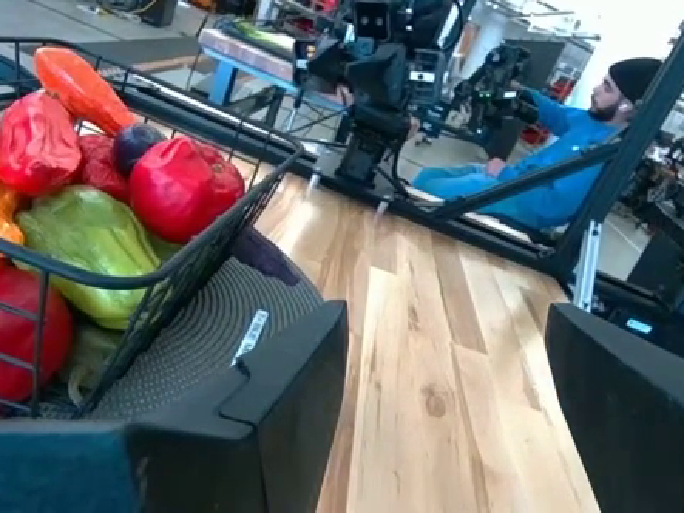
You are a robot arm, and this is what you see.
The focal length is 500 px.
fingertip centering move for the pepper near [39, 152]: left by 8.4 inches, then up by 0.3 inches
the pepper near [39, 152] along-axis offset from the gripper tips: 6.8 inches
